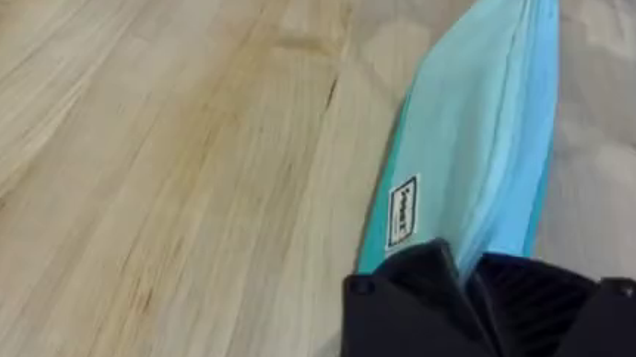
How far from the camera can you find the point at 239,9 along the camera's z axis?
386mm

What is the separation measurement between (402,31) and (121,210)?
0.23 meters

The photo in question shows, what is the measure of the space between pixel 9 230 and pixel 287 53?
0.641 ft

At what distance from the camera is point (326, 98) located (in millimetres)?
340

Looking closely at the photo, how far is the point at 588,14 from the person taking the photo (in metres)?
0.44

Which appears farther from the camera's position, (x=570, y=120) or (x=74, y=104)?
(x=570, y=120)

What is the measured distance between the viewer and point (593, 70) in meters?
0.40

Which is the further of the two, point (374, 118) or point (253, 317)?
point (374, 118)

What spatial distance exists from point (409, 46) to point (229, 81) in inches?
5.20

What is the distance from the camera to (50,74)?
0.32m

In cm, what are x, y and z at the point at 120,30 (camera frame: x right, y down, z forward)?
(-12.7, -9.5, 35.6)

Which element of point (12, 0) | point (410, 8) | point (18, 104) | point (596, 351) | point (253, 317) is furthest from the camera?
point (410, 8)

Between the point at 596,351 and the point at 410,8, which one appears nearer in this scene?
the point at 596,351

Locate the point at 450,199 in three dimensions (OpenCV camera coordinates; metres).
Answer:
(0.051, 0.008, 0.205)

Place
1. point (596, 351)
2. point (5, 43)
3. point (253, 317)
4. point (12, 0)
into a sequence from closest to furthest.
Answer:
point (596, 351) < point (253, 317) < point (5, 43) < point (12, 0)

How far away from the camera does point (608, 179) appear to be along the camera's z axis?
327 mm

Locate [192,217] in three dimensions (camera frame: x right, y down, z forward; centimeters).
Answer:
(-6.3, 2.0, 27.3)

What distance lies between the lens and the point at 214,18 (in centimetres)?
37.6

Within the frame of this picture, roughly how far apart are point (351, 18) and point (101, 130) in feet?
0.64

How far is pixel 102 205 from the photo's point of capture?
27.2cm

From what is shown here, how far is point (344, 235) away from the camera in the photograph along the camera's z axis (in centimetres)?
27.7

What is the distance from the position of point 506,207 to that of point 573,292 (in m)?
0.05

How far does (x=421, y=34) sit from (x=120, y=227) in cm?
25.1
